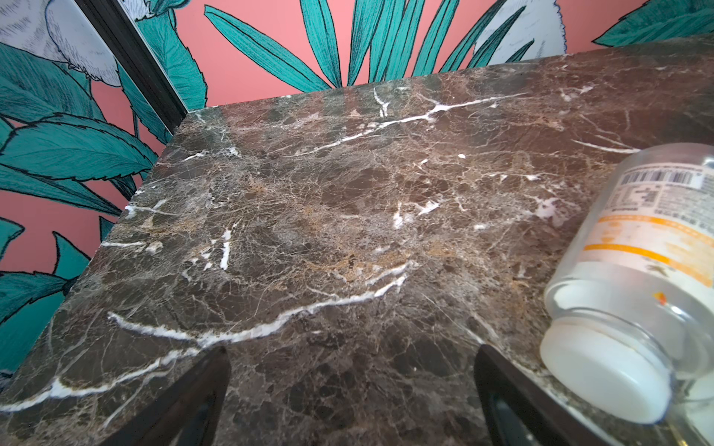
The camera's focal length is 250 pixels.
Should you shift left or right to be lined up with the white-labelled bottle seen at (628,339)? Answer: The white-labelled bottle seen at (628,339)? right.
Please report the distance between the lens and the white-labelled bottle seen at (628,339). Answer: I'd say 10.1cm.
